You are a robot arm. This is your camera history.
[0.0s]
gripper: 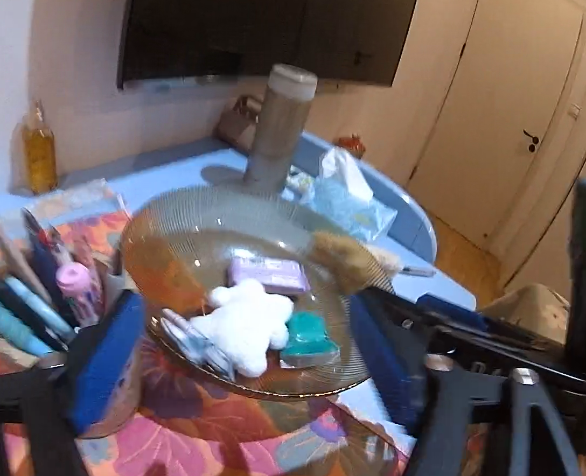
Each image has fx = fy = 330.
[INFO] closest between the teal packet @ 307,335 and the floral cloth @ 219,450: the floral cloth
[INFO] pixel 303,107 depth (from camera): 45.0 cm
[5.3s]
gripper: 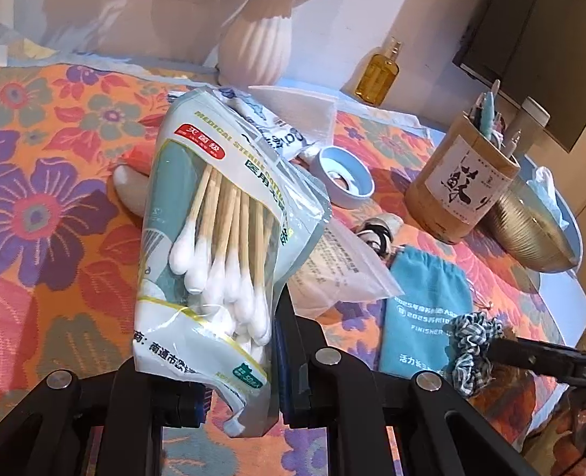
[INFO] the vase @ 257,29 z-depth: 33.4 cm
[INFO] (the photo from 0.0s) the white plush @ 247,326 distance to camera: 26.9 cm
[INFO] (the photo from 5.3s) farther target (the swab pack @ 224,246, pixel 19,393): pixel 19,393
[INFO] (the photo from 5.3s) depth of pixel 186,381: 7.3 cm
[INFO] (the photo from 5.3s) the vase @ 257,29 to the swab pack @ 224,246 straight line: 35.2 cm
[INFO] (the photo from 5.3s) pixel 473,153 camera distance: 28.9 cm
